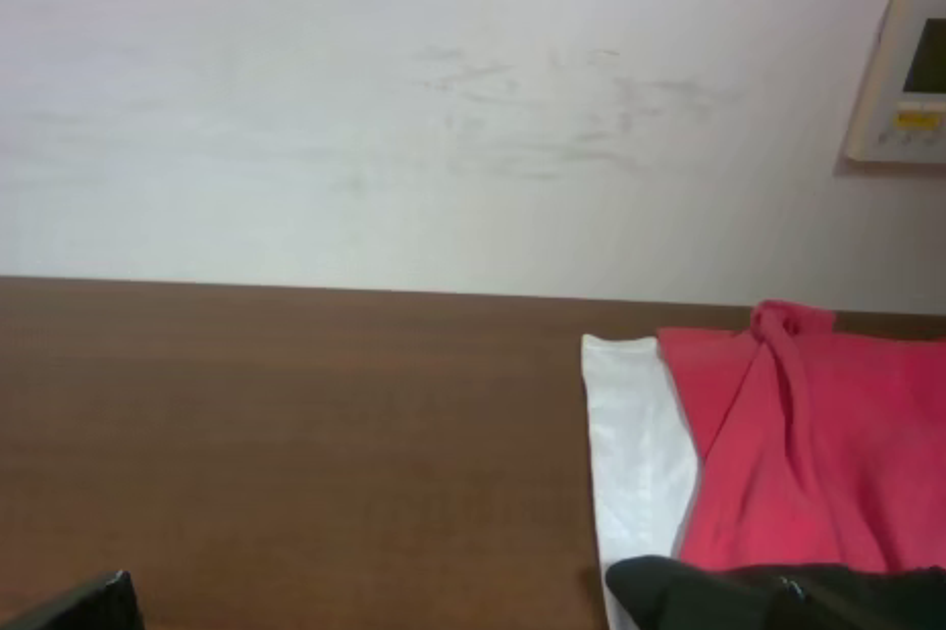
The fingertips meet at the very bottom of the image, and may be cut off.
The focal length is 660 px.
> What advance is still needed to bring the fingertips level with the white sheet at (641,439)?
11.5 inches in the pointing direction.
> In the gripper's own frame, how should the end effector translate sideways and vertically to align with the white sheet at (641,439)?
To line the gripper up with the white sheet at (641,439) in its own frame, it should move 4.7 inches to the right and 5.8 inches down.
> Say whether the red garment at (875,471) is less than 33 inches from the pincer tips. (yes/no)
Yes.
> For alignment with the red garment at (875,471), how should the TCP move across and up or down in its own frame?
Go 9.5 inches to the right and 5.5 inches down.
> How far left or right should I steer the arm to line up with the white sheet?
From here, 4.7 inches to the right.
